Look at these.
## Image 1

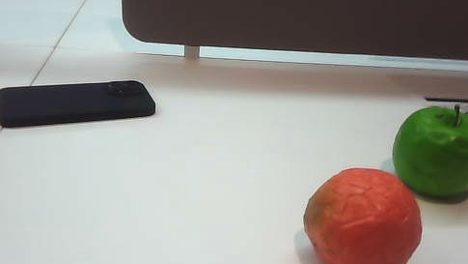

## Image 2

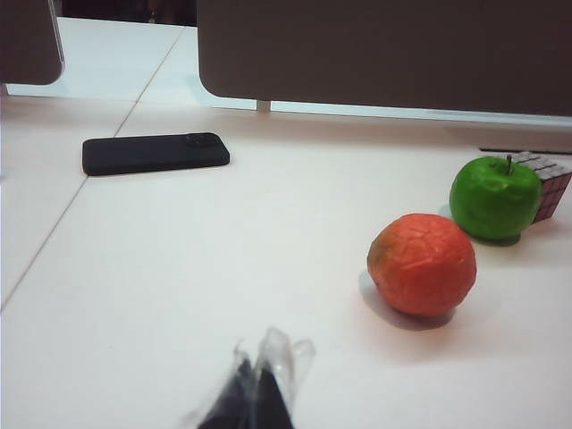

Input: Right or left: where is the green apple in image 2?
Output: right
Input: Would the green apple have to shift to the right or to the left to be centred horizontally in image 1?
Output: left
